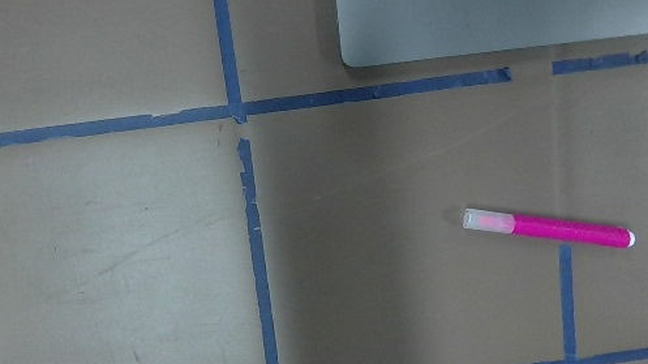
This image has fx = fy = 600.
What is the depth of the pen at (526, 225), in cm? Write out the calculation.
Actual size ≈ 13.8 cm
Edge pixels: (462, 218), (634, 239)
Size in the image = √((634 − 462)² + (239 − 218)²) = 173 px
Distance from the camera = focal length × actual size ÷ size in the image = 600 × 13.8 ÷ 173 = 47.9 cm
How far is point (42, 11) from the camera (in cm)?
43.0
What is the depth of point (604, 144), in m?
0.464
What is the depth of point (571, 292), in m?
0.484
